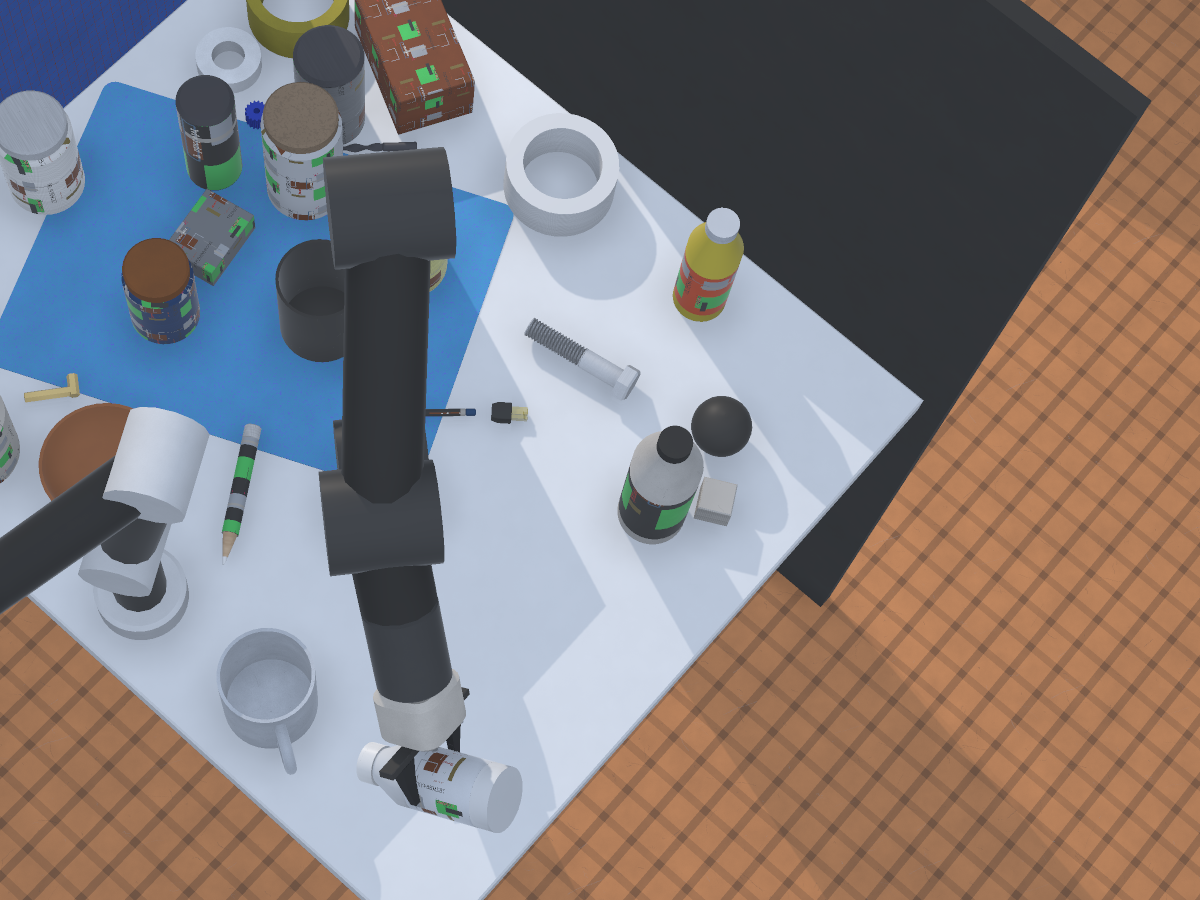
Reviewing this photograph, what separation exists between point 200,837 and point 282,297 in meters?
1.088

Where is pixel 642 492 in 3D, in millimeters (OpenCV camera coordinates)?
(37, 37, 1943)

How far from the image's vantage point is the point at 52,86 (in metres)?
2.545

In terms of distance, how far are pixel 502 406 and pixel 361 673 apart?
282 mm

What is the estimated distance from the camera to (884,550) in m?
3.076

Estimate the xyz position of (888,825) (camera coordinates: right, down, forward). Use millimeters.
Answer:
(380, 495, 2940)

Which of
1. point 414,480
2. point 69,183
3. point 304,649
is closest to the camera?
point 414,480

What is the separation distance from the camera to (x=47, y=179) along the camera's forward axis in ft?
6.698

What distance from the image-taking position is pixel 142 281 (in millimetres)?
1980

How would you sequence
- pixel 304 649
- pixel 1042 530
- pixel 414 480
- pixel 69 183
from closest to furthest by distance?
pixel 414 480 < pixel 304 649 < pixel 69 183 < pixel 1042 530

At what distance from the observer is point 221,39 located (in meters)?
2.173

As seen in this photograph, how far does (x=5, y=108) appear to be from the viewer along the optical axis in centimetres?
201.0

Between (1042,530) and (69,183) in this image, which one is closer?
(69,183)

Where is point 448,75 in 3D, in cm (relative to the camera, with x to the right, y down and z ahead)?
(-14.5, -35.8, 213.2)

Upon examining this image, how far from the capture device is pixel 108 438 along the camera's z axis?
2033mm

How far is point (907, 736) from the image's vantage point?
9.793 ft

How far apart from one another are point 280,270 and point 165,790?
1.083 meters

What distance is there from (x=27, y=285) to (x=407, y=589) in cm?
75.8

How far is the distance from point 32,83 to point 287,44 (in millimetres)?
471

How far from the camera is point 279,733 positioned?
187.4 cm

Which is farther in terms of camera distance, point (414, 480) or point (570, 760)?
point (570, 760)

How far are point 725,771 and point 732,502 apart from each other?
3.221ft
